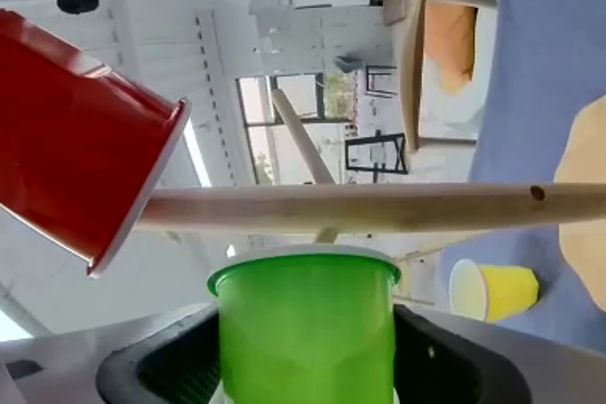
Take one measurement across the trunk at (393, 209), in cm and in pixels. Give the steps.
Real size ≈ 1.9 cm
Opposite edges: (393, 184), (394, 232)
Apparent size = √((394 - 393)² + (232 - 184)²) = 48 px
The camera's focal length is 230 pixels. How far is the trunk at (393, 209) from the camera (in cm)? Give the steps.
Distance = focal length × real size / apparent size = 230 × 1.9 / 48 = 9.1 cm
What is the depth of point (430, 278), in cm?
192.2
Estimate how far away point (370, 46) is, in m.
2.819
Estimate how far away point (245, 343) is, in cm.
7.7
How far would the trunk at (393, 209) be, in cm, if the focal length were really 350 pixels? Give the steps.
Distance = focal length × real size / apparent size = 350 × 1.9 / 48 = 13.9 cm
